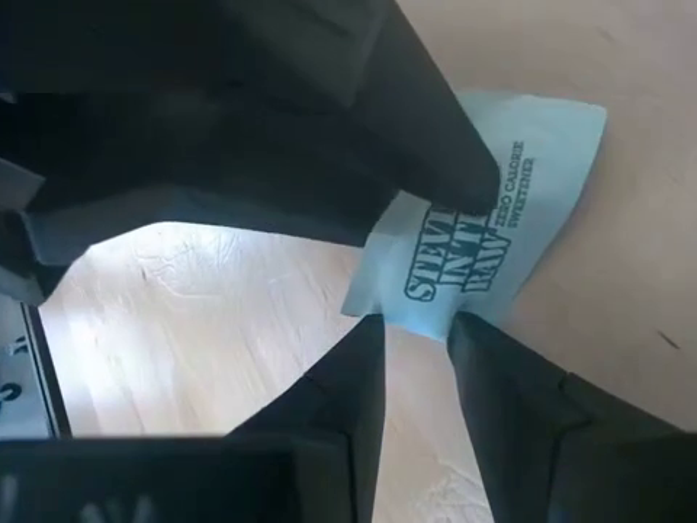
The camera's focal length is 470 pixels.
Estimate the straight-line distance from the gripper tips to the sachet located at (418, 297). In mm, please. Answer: approximately 14 mm
